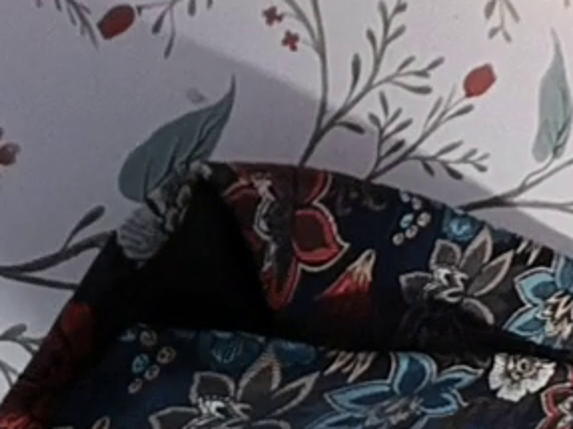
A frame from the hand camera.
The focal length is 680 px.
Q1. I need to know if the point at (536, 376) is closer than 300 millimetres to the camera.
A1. yes

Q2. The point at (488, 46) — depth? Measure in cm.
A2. It's roughly 15.8 centimetres from the lens.

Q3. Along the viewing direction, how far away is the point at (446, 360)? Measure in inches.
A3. Close to 6.0 inches.

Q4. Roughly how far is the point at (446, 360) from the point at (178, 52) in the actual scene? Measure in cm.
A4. Just about 9.0 centimetres.

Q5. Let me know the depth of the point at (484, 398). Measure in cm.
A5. Depth: 15.7 centimetres.

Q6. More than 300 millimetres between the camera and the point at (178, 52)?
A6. no

